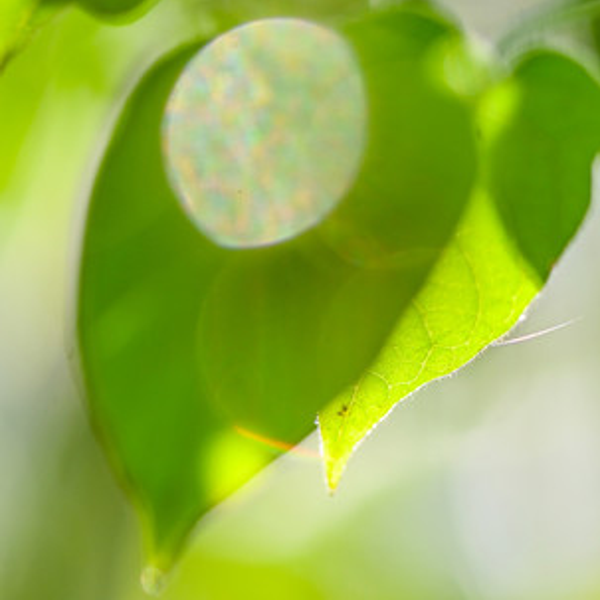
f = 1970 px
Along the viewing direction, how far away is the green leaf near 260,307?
131 millimetres
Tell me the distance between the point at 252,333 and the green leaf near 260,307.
2 millimetres
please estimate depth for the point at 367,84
138 millimetres
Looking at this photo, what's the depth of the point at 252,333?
130 millimetres
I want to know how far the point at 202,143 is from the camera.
131 millimetres
